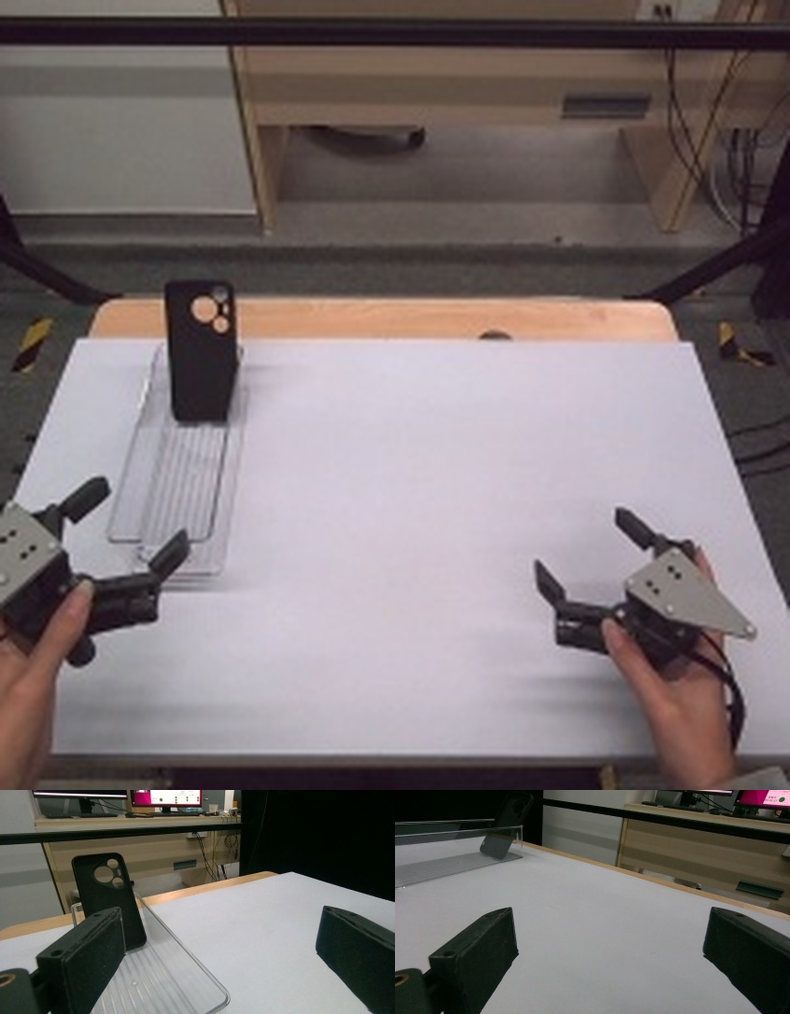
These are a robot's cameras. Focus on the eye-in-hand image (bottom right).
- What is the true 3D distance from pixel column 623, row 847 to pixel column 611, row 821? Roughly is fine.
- They're about 0.2 m apart.
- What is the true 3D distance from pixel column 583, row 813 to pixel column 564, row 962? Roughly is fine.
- They're about 1.5 m apart.
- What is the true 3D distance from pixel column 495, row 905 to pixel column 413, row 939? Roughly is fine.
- They're about 0.1 m apart.
